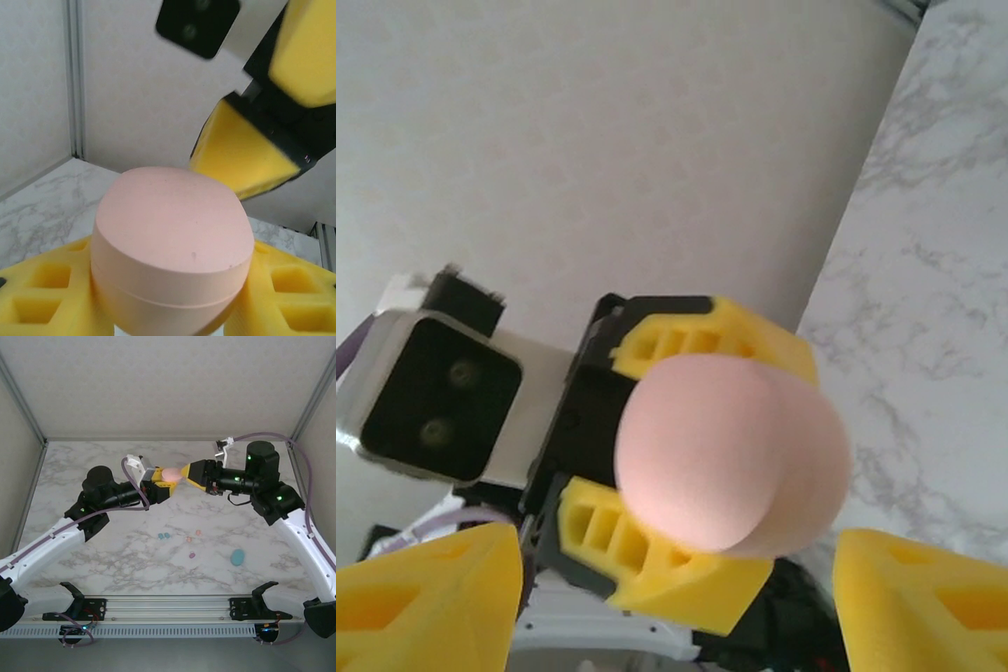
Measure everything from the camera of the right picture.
<question>Measure the width of the case at (724,455) from the image.</question>
<answer>3.7 cm</answer>
<question>Work out how far the case at (724,455) is from the camera's viewpoint.</question>
<answer>10.3 cm</answer>
<question>Actual length of the case at (724,455), please.</question>
<answer>5.4 cm</answer>
